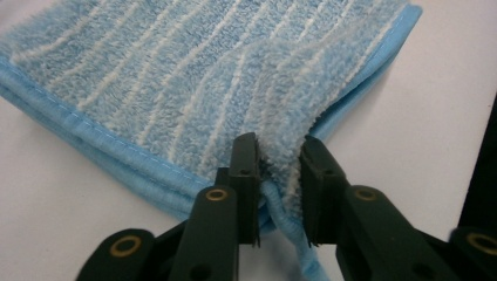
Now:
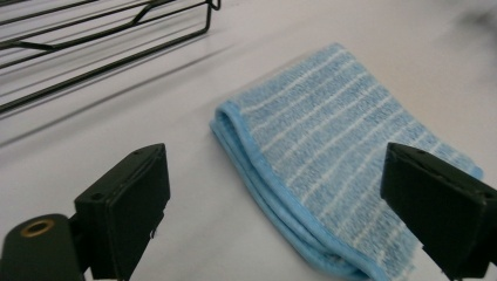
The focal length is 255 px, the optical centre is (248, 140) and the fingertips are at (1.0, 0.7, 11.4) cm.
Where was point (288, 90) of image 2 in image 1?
[106, 3]
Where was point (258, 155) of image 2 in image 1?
[75, 116]
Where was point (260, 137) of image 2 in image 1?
[72, 88]
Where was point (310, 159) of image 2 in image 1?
[159, 94]
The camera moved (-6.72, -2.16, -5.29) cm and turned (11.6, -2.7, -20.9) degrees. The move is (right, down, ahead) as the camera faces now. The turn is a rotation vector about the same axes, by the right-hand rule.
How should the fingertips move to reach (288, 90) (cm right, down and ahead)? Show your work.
In image 1: (106, 3)
Lens distortion: small
Corrected for the turn = (106, 3) rotated by (-11.6, 2.7, 20.9) degrees = (176, 31)
Shift in x = 176 - 288 = -112 px
Pixels from centre = 176 - 248 = -72 px
Depth = (focal length * move right - pixels from centre * move ahead) / shift = (255 * (-6.72) - (-72) * (-5.29)) / (-112) = (-1713.6 - 380.88) / (-112) = -2094.48 / (-112) = 18.7 cm
Right of the camera = (x - centre x) * depth / focal length = (288 - 248) * 18.7 / 255 = 2.9 cm
Down from the camera = (y - centre y) * depth / focal length = (90 - 140) * 18.7 / 255 = -3.7 cm
From the fingertips = (right, down, depth) - fingertips = (2.9, -3.7, 18.7) - (1.0, 0.7, 11.4) = (1.9, -4.4, 7.3) cm
Between the fingers? no
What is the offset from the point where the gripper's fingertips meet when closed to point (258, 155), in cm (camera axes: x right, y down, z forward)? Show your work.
In image 1: (75, 116)
Lens distortion: small
Corrected for the turn = (75, 116) rotated by (-11.6, 2.7, 20.9) degrees = (105, 111)
Shift in x = 105 - 258 = -153 px
Pixels from centre = 105 - 248 = -143 px
Depth = (focal length * move right - pixels from centre * move ahead) / shift = (255 * (-6.72) - (-143) * (-5.29)) / (-153) = (-1713.6 - 756.47) / (-153) = -2470.07 / (-153) = 16.1 cm
Right of the camera = (x - centre x) * depth / focal length = (258 - 248) * 16.1 / 255 = 0.6 cm
Down from the camera = (y - centre y) * depth / focal length = (155 - 140) * 16.1 / 255 = 0.9 cm
From the fingertips = (right, down, depth) - fingertips = (0.6, 0.9, 16.1) - (1.0, 0.7, 11.4) = (-0.4, 0.2, 4.7) cm
Between the fingers? no
